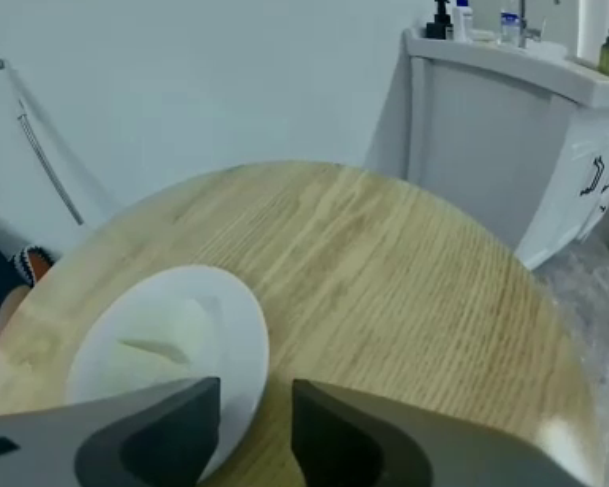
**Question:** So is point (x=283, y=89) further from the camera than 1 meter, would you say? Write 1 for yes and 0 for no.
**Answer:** 0

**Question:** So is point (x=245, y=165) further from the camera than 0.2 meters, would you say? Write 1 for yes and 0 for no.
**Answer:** 1

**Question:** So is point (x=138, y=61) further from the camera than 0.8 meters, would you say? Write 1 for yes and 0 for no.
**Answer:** 0

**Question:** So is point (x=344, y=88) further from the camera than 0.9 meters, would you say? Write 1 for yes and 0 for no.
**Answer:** 0

